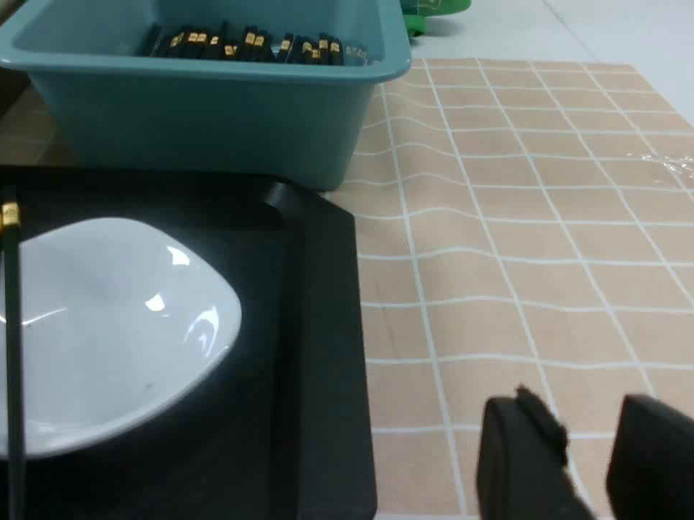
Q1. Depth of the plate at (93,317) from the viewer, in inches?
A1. The plate at (93,317) sits about 11.9 in away.

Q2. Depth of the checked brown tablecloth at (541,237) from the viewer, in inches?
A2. The checked brown tablecloth at (541,237) sits about 15.5 in away.

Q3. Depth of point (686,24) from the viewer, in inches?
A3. Point (686,24) sits about 28.0 in away.

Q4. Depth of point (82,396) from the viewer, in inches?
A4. Point (82,396) sits about 10.6 in away.

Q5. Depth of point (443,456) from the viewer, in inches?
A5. Point (443,456) sits about 10.5 in away.

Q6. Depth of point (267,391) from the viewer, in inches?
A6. Point (267,391) sits about 11.2 in away.

